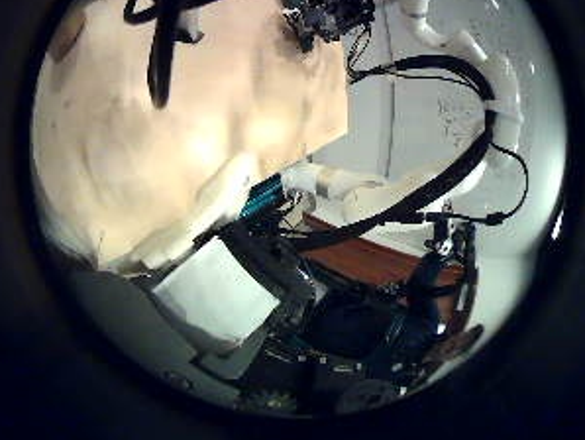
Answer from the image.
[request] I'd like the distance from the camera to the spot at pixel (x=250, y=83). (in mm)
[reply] 212 mm
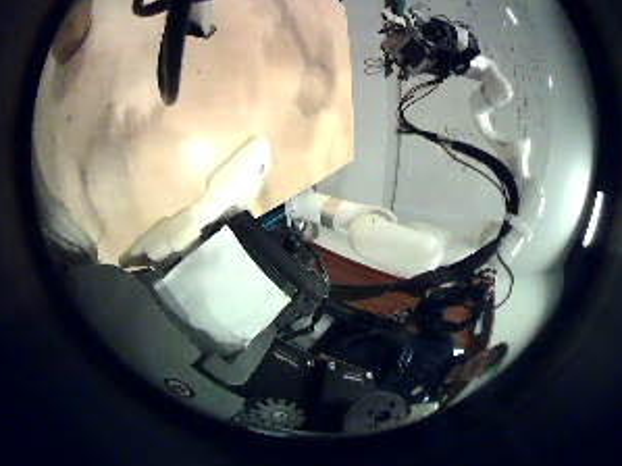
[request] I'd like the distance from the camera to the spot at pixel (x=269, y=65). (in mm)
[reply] 199 mm
